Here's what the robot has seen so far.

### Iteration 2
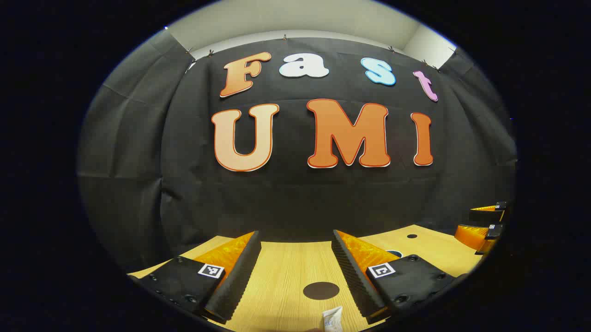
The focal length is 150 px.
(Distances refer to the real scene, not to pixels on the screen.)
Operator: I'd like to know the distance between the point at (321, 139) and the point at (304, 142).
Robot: About 7.1 centimeters

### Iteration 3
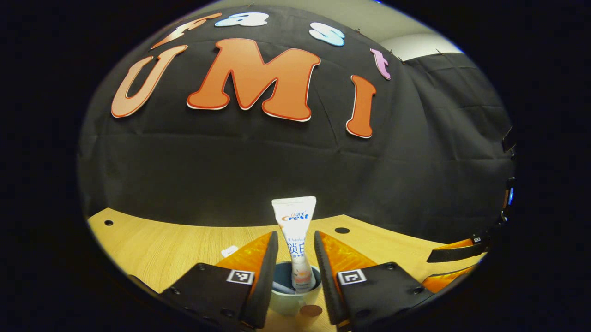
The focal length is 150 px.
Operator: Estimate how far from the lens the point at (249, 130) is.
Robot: About 37.0 centimeters

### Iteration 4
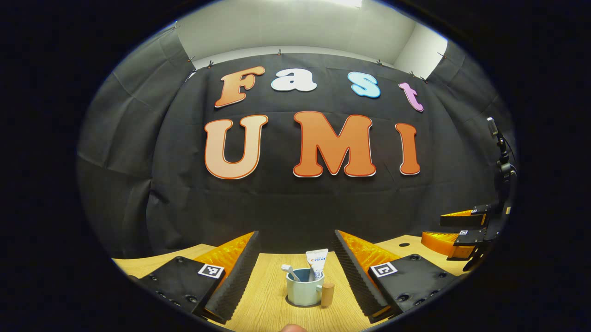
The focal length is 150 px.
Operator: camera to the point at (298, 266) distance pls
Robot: About 42.7 centimeters
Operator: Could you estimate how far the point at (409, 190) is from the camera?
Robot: About 59.3 centimeters
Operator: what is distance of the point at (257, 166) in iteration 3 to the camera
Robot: About 40.5 centimeters
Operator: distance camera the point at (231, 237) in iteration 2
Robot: About 58.9 centimeters
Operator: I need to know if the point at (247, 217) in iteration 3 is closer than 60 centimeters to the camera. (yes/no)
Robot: Yes
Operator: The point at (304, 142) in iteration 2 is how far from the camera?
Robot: About 60.0 centimeters
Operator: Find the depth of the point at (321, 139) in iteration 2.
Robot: About 59.7 centimeters
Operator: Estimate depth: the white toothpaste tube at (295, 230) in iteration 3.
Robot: About 12.6 centimeters
